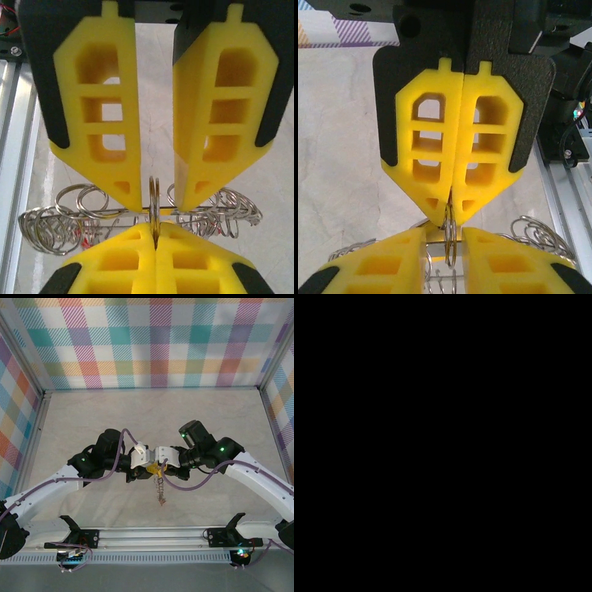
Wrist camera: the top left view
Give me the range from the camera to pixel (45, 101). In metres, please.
0.062
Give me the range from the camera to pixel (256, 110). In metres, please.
0.065
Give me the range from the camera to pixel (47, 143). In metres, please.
0.322
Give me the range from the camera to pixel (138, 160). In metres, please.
0.072
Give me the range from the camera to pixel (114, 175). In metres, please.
0.074
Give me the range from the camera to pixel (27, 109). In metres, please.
0.334
